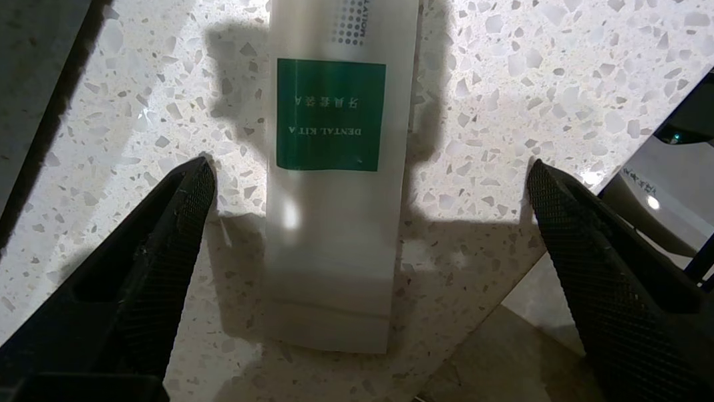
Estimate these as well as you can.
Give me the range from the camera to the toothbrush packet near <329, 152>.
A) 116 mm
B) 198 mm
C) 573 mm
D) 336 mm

A)

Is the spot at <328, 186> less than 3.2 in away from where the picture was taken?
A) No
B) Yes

A)

